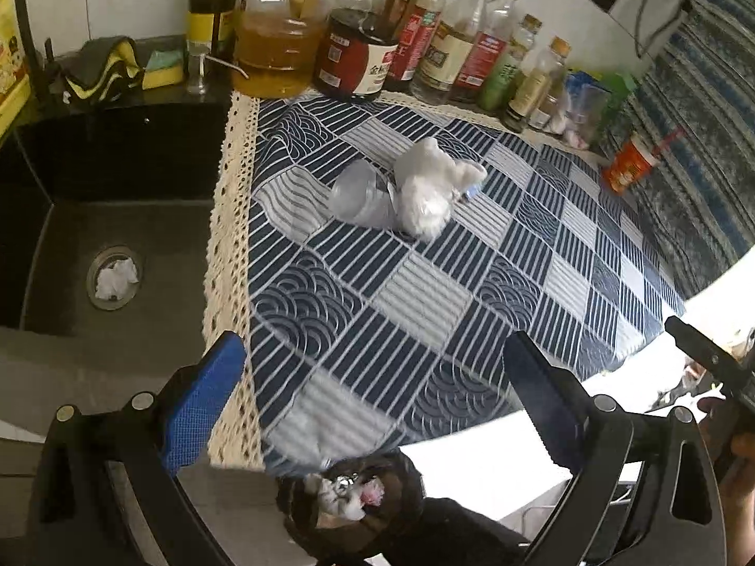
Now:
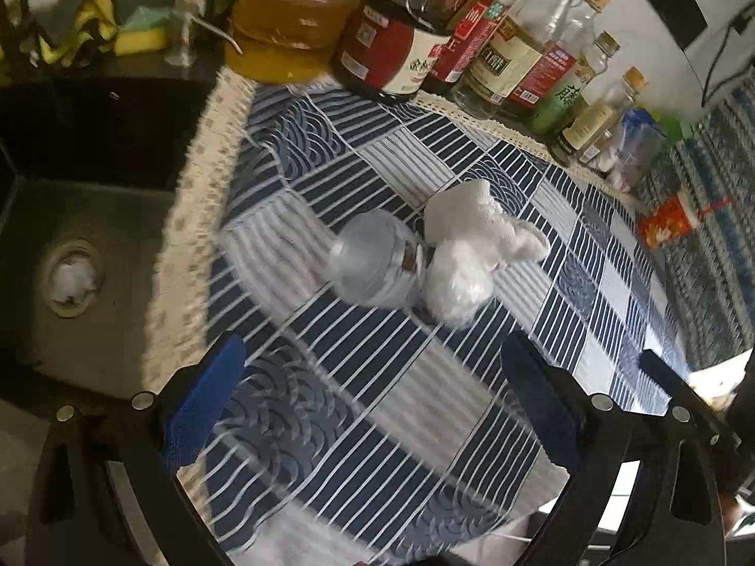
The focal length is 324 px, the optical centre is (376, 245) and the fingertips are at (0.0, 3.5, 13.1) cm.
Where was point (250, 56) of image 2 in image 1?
[253, 80]
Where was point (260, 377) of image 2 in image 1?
[289, 280]
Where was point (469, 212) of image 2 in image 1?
[420, 156]
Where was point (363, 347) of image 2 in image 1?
[362, 256]
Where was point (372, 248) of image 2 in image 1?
[357, 184]
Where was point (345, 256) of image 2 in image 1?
[340, 195]
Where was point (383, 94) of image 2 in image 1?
[354, 96]
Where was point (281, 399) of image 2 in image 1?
[305, 291]
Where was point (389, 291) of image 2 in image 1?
[371, 206]
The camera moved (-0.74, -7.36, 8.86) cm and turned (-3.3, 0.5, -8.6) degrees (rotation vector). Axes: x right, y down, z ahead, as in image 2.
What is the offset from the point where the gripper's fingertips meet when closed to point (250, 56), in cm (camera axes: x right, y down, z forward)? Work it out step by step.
Same point in image 1: (253, 80)
Lens distortion: too large to triangulate
Depth by eye ≈ 24.4 cm
Right of the camera ≈ -11.6 cm
Down from the camera ≈ -17.4 cm
Offset = (right, down, depth) − fingertips = (-11.6, -17.4, 24.4) − (0.0, 3.5, 13.1) = (-11.6, -20.9, 11.3) cm
If I closed now, would that point be between the fingertips? no
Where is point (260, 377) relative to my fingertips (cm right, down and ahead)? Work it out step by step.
Same point in image 1: (289, 280)
Lens distortion: too large to triangulate
Depth by eye ≈ 16.6 cm
Right of the camera ≈ -6.6 cm
Down from the camera ≈ 7.6 cm
Offset = (right, down, depth) − fingertips = (-6.6, 7.6, 16.6) − (0.0, 3.5, 13.1) = (-6.6, 4.1, 3.5) cm
If I closed now, would that point be between the fingertips? no
